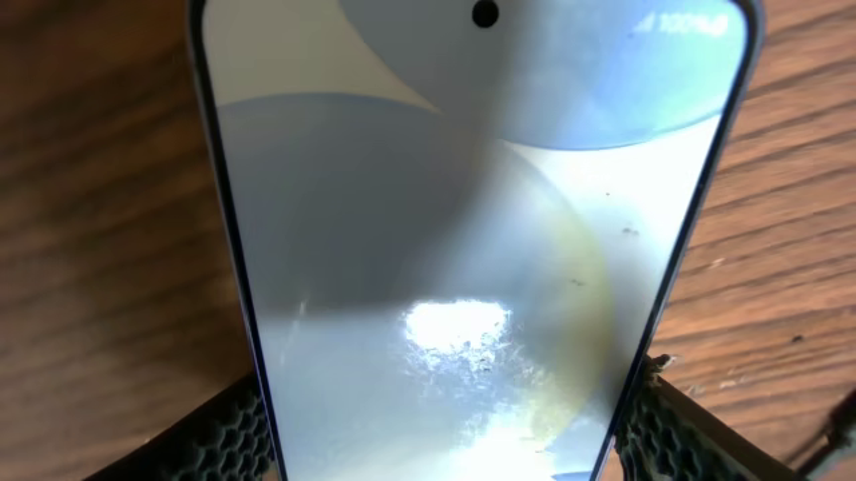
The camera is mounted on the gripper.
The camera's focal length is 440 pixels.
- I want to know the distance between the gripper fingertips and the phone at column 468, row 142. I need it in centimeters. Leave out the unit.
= 5.8
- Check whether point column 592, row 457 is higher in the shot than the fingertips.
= no
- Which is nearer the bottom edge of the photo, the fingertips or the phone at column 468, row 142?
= the fingertips
